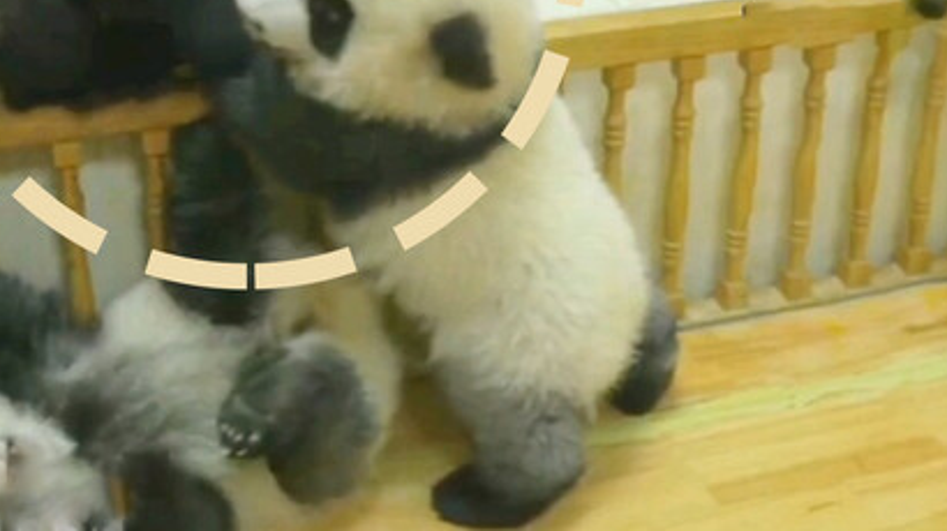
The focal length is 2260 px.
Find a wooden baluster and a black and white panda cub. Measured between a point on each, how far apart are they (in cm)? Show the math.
Wooden baluster: pixel (744, 181), depth: about 250.8 cm
Black and white panda cub: pixel (423, 116), depth: about 205.1 cm
Gap across the image: about 38.4 cm
Depth gap = 250.8 - 205.1 = 45.7 cm
Total distance = sqrt(gap across the image^2 + depth gap^2) = sqrt(38.4^2 + 45.7^2) = 59.7 cm
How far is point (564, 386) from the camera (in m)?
2.17
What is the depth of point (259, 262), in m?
2.23
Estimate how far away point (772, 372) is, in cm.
248.0
